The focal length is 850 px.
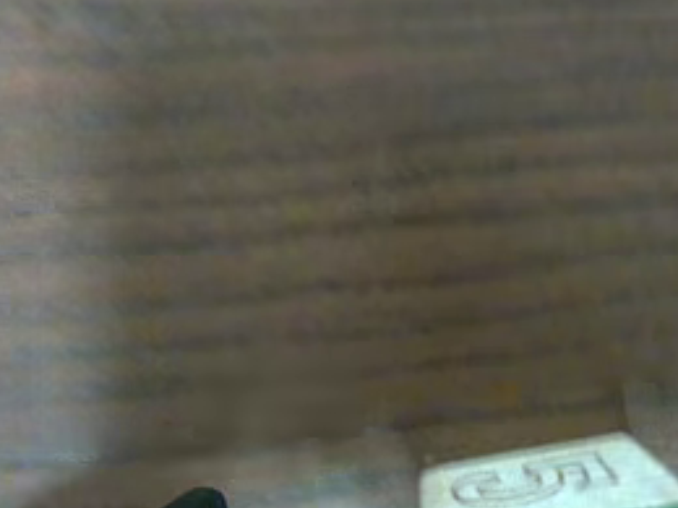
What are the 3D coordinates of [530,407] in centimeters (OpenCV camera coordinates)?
(2.7, 2.1, 11.6)

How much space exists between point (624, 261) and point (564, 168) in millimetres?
16

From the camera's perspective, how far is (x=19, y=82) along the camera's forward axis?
121 millimetres

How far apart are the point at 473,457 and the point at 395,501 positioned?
0.040 ft

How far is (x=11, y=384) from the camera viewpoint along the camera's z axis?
0.121 metres

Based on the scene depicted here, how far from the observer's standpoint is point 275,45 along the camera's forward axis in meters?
0.118

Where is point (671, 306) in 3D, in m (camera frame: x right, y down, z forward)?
(0.047, 0.008, 0.114)

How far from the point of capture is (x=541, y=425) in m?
0.115

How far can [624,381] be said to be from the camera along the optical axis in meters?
0.114

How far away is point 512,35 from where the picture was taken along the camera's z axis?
0.377 ft

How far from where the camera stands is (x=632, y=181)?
0.114m

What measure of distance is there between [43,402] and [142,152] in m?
0.035

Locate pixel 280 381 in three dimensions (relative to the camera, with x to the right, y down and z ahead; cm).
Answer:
(-0.7, 1.7, 11.8)

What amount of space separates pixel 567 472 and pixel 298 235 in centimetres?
4.7

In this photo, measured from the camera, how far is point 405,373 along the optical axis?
11.7 centimetres

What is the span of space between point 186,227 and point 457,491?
49 millimetres

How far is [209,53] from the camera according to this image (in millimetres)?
119

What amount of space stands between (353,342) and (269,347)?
11 millimetres
